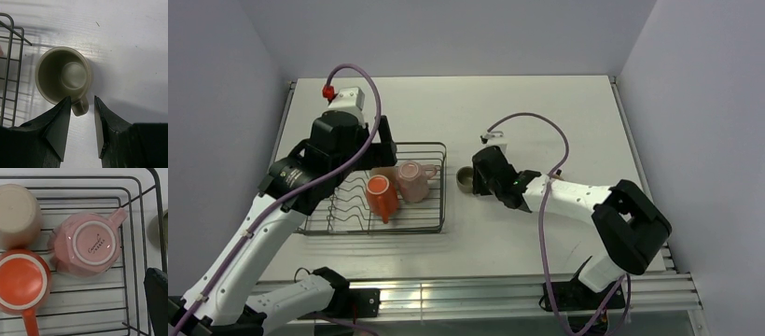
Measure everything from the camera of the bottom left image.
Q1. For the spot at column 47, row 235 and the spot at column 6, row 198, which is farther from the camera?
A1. the spot at column 47, row 235

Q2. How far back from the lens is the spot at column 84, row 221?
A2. roughly 30.3 centimeters

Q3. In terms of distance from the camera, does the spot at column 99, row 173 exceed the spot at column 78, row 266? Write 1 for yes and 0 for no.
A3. 1

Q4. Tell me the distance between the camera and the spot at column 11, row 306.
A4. roughly 28.8 centimeters

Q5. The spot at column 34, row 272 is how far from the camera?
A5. roughly 29.6 centimeters

